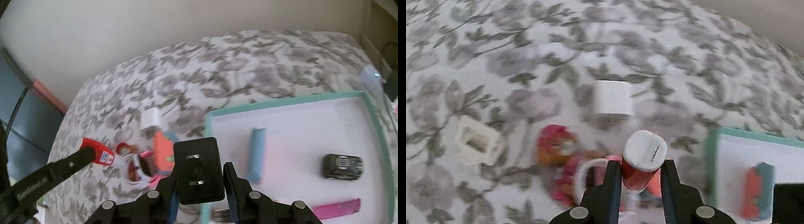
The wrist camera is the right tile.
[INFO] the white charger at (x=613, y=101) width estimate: 1.7 inches
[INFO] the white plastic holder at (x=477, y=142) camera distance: 8.3 inches
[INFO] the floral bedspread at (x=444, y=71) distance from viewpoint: 9.5 inches
